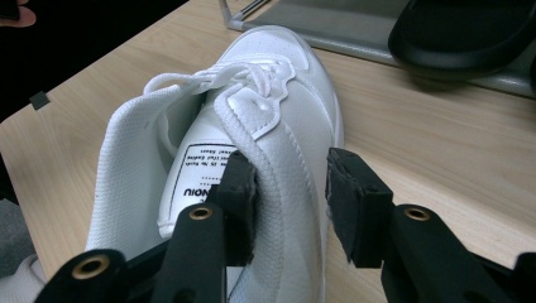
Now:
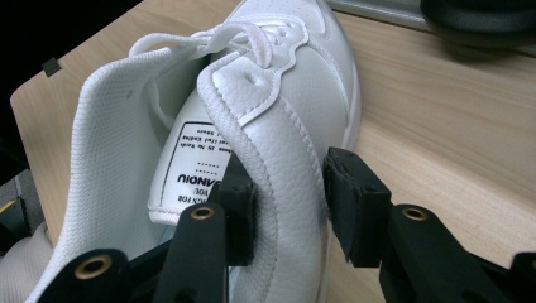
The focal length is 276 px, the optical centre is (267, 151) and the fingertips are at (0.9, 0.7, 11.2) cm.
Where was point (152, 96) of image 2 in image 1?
[161, 127]
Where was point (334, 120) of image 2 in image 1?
[322, 142]
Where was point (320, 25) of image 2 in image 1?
[304, 63]
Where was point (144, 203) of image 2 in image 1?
[154, 221]
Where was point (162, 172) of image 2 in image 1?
[170, 189]
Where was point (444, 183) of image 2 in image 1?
[420, 197]
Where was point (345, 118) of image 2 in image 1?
[331, 140]
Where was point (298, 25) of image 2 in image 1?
[286, 63]
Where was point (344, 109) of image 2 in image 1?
[330, 132]
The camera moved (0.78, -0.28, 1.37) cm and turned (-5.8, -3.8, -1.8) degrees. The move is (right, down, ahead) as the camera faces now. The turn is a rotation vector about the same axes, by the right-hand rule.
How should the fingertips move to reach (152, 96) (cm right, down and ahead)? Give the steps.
In image 1: (161, 127)
Lens distortion: small
With the camera's turn undone = (161, 127) rotated by (5.8, 3.8, 1.8) degrees = (181, 96)
Parallax in x = 181 - 152 = 29 px
Pixels from centre = 181 - 267 = -86 px
Depth = (focal length * move right - pixels from centre * move ahead) / parallax = (276 * 0.78 - (-86) * 1.37) / 29 = (215.28 - (-117.82)) / 29 = 333.1 / 29 = 11.5 cm
Right of the camera = (x - centre x) * depth / focal length = (152 - 267) * 11.5 / 276 = -4.8 cm
Down from the camera = (y - centre y) * depth / focal length = (96 - 151) * 11.5 / 276 = -2.3 cm
Offset = (right, down, depth) - fingertips = (-4.8, -2.3, 11.5) - (0.9, 0.7, 11.2) = (-5.7, -3.0, 0.3) cm
If I closed now, would that point be between the fingertips? no
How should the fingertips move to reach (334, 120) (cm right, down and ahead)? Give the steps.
In image 1: (322, 142)
Lens distortion: small
With the camera's turn undone = (322, 142) rotated by (5.8, 3.8, 1.8) degrees = (343, 116)
Parallax in x = 343 - 334 = 9 px, too small to triangulate
Depth ~ 13.0 cm
Right of the camera = (x - centre x) * depth / focal length = (334 - 267) * 13.0 / 276 = 3.2 cm
Down from the camera = (y - centre y) * depth / focal length = (120 - 151) * 13.0 / 276 = -1.5 cm
Offset = (right, down, depth) - fingertips = (3.2, -1.5, 13.0) - (0.9, 0.7, 11.2) = (2.3, -2.2, 1.8) cm
If I closed now, would that point be between the fingertips? no
